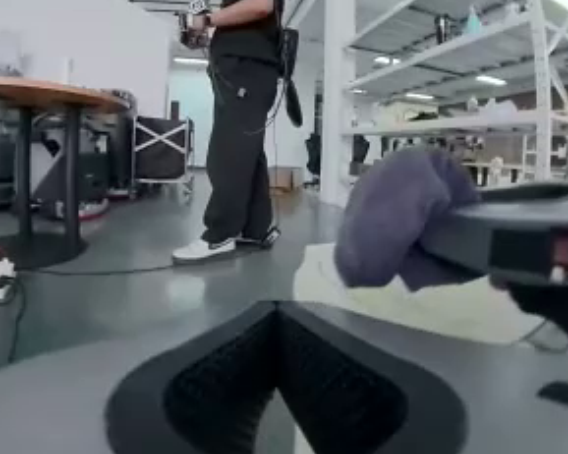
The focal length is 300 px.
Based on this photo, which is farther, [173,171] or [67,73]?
[173,171]

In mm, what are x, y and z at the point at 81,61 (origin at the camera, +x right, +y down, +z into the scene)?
(-2394, -1821, 2656)

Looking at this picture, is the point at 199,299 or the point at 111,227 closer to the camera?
the point at 199,299

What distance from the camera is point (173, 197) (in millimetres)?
2861

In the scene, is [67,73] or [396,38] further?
[396,38]

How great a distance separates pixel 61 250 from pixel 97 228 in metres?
0.43

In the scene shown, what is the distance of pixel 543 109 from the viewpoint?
0.89m

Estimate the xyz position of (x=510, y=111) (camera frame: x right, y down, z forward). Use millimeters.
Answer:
(997, -450, 1053)

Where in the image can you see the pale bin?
[423, 309]

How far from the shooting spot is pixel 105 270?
1170 millimetres

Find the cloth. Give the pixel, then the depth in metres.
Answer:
(397, 217), 0.157 metres

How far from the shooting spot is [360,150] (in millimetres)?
4410

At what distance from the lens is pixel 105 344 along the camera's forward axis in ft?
2.43

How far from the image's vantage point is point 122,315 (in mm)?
894

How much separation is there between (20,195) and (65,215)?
39.7 centimetres

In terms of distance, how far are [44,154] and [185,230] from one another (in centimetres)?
109.2

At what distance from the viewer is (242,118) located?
1.29m

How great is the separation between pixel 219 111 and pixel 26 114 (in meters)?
1.08

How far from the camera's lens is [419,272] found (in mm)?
170
